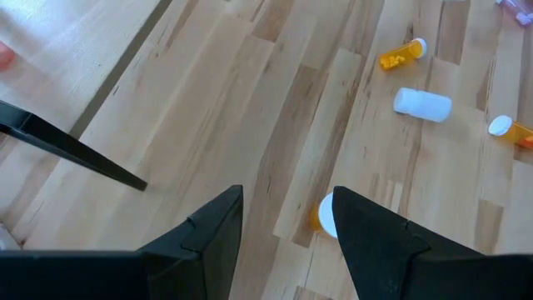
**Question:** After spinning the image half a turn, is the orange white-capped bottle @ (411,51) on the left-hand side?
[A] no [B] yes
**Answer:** B

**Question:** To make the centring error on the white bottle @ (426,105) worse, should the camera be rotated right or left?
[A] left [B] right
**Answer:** A

